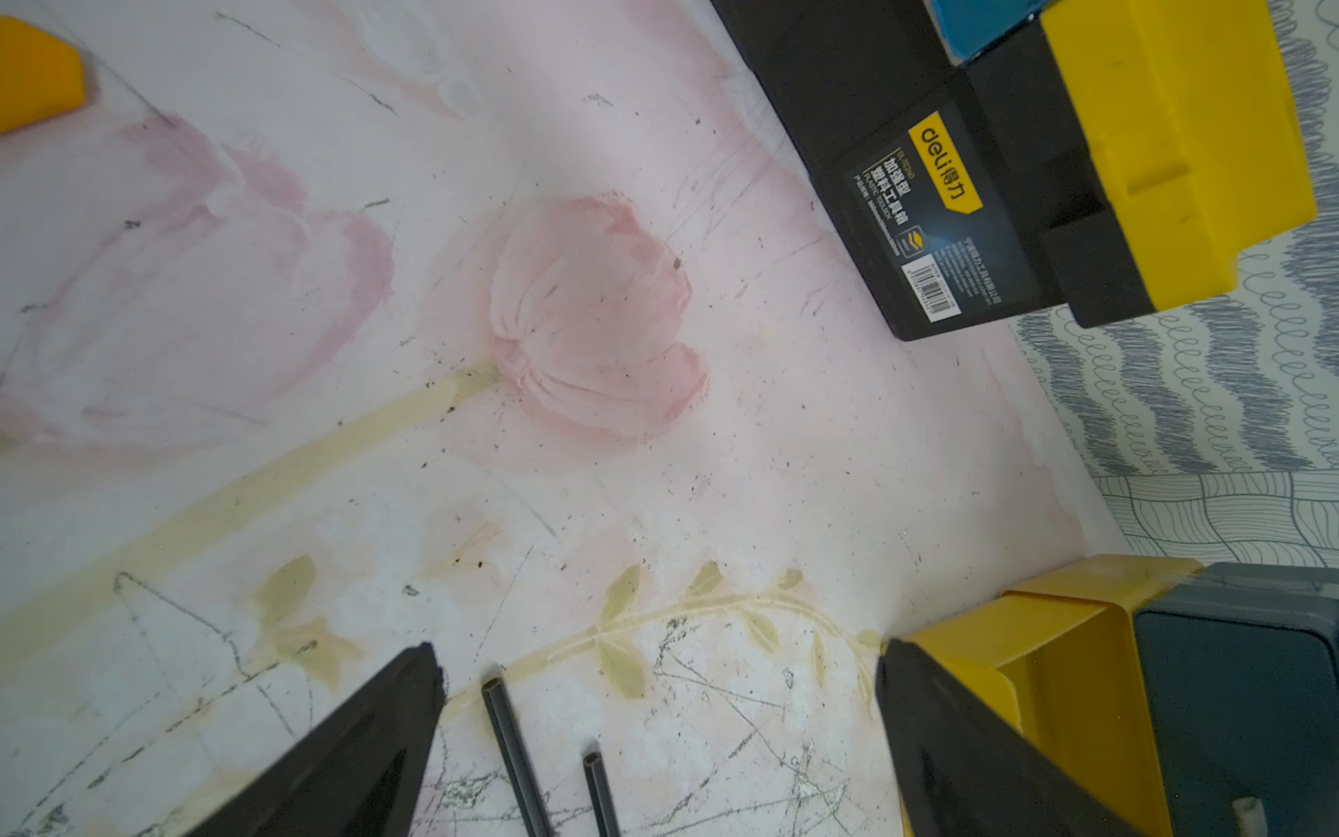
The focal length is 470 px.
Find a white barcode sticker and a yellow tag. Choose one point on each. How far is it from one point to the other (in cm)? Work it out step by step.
White barcode sticker: pixel (923, 271), depth ≈ 29.5 cm
Yellow tag: pixel (932, 141), depth ≈ 25.2 cm
Gap in the image plane ≈ 5.7 cm
Depth gap = 29.5 - 25.2 = 4.3 cm
Straight-line distance = sqrt(gap in the image plane^2 + depth gap^2) = sqrt(5.7^2 + 4.3^2) = 7.1 cm
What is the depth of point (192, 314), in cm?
14.0
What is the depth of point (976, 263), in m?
0.272
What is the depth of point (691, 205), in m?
0.255
